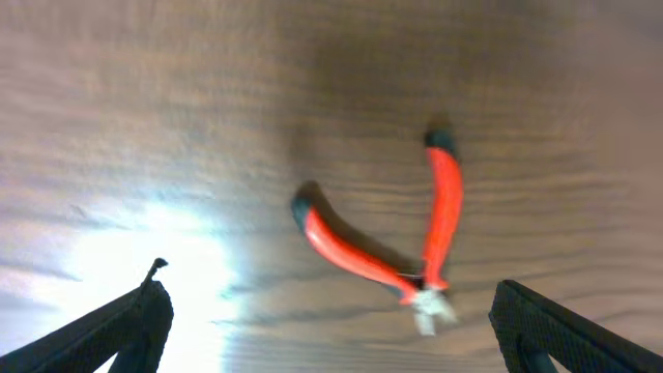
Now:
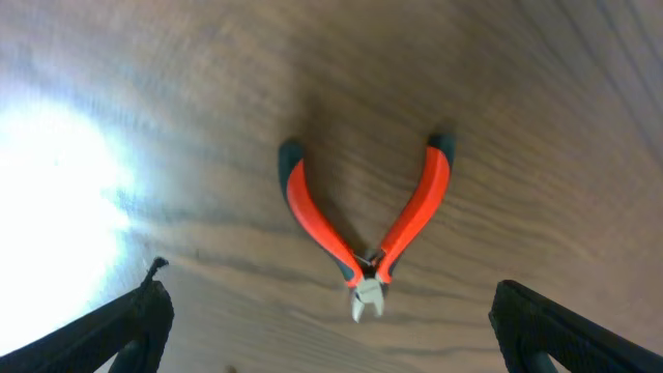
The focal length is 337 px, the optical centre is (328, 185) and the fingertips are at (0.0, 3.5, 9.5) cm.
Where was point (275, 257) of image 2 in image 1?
[329, 299]
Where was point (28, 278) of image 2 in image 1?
out of view
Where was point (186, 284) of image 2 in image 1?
[261, 348]
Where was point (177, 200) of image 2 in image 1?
[224, 278]
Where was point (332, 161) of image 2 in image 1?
[342, 196]
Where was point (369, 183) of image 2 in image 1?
[387, 202]
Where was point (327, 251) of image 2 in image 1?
[370, 278]
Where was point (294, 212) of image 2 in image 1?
[321, 253]
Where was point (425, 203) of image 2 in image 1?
[445, 200]
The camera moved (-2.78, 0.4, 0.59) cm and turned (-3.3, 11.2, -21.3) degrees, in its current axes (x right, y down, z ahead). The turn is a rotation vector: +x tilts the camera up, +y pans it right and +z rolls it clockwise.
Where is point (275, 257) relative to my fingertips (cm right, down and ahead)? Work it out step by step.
In image 1: (329, 299)
Lens distortion: small
Without the rotation = (329, 299) rotated by (3.3, -11.2, 21.3) degrees = (225, 262)
Parallax in x = 225 - 275 = -50 px
Pixels from centre = 225 - 328 = -103 px
Depth = (focal length · move right - pixels from centre · move ahead) / parallax = (337 · (-2.78) - (-103) · 0.59) / (-50) = (-936.86 - (-60.77)) / (-50) = -876.09 / (-50) = 17.5 cm
Right of the camera = (x - centre x) · depth / focal length = (275 - 328) · 17.5 / 337 = -2.8 cm
Down from the camera = (y - centre y) · depth / focal length = (257 - 185) · 17.5 / 337 = 3.7 cm
From the fingertips = (right, down, depth) - fingertips = (-2.8, 3.7, 17.5) - (0.0, 3.5, 9.5) = (-2.8, 0.2, 8.0) cm
Between the fingers? no
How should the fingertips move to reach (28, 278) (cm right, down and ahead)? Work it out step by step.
In image 1: out of view, so can't triangulate
Estimated depth ≈ 15.0 cm
Right of the camera ≈ -13.5 cm
Down from the camera ≈ 4.2 cm
From the fingertips = (right, down, depth) - fingertips = (-13.5, 4.2, 15.0) - (0.0, 3.5, 9.5) = (-13.5, 0.7, 5.5) cm
Between the fingers? no
